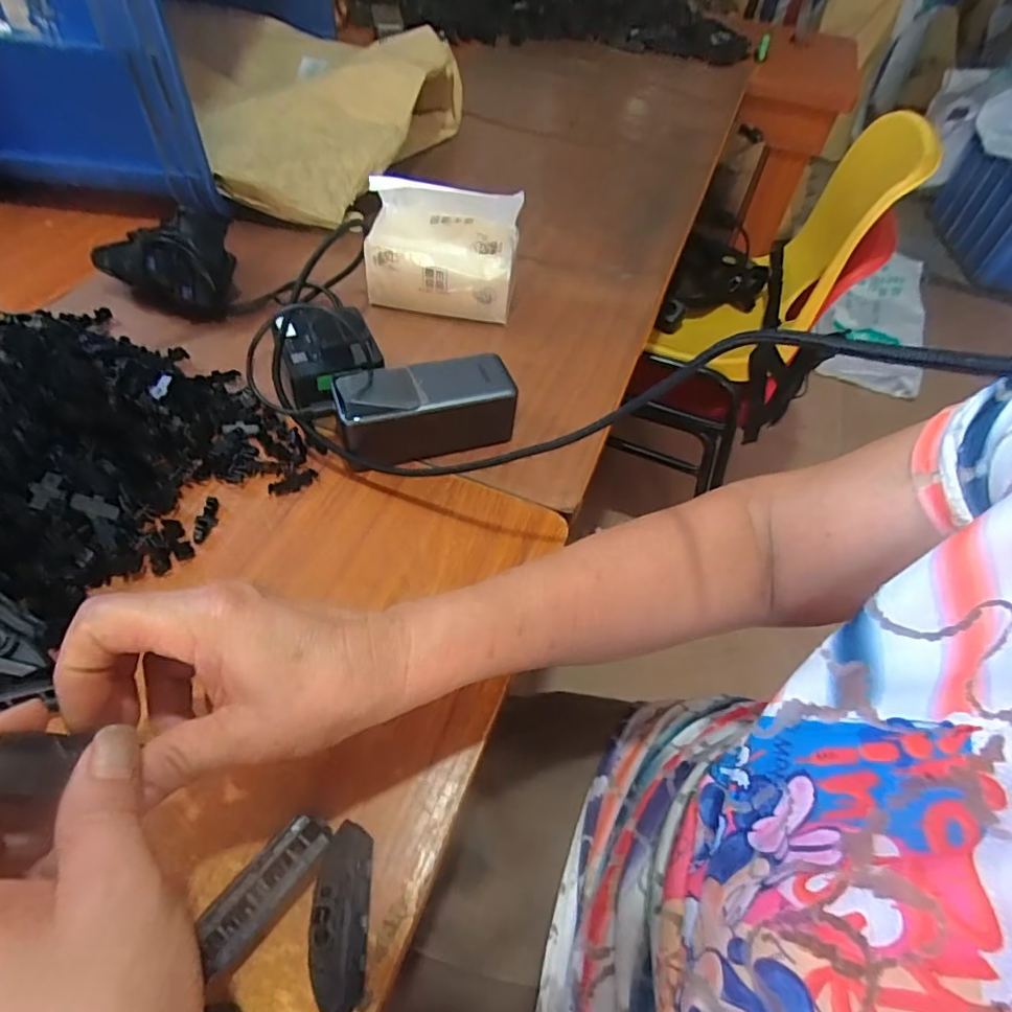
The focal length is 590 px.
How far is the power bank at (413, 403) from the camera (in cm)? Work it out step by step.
Edges: (337, 425), (517, 397)
Actual span ~ 13.6 cm
Span in pixels = sqrt((517 - 337)**2 + (425 - 397)**2) = 182 px
Distance from the camera = focal length * actual span / span in pixels = 590 * 13.6 / 182 = 44.1 cm
